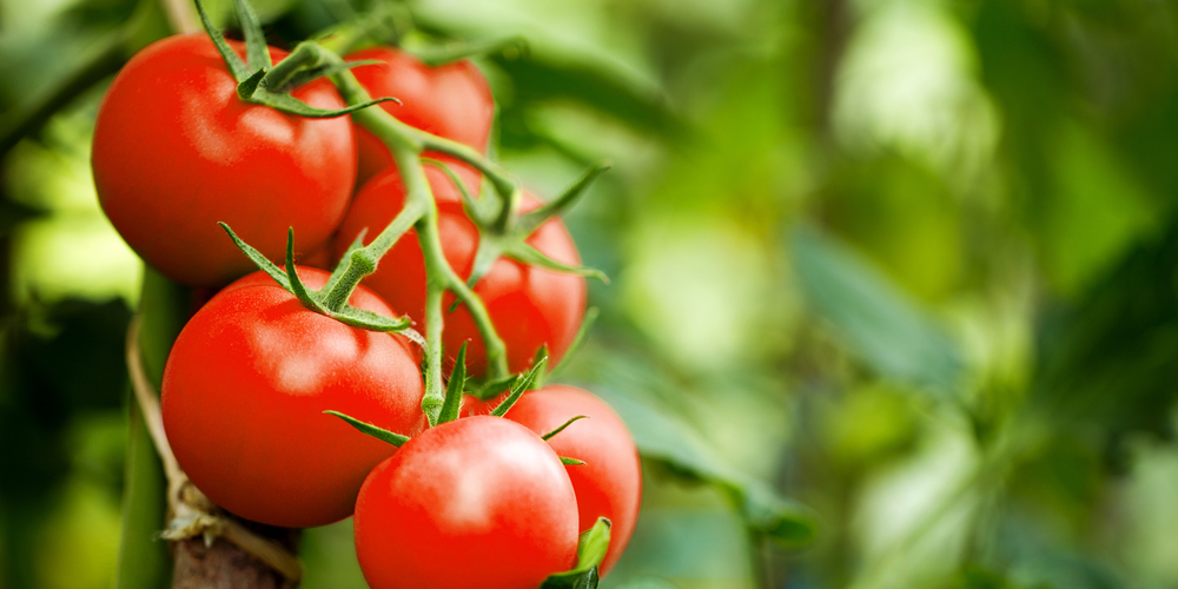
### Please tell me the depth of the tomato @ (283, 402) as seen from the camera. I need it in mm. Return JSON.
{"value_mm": 259}

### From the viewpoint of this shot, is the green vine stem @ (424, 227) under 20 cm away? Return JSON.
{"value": false}

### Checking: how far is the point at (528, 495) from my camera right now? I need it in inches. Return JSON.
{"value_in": 9.7}

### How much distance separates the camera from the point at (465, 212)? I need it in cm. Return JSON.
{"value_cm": 32.8}

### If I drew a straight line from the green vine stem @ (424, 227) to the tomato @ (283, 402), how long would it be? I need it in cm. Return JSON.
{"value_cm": 6.9}

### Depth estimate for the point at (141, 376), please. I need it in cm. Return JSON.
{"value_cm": 31.0}

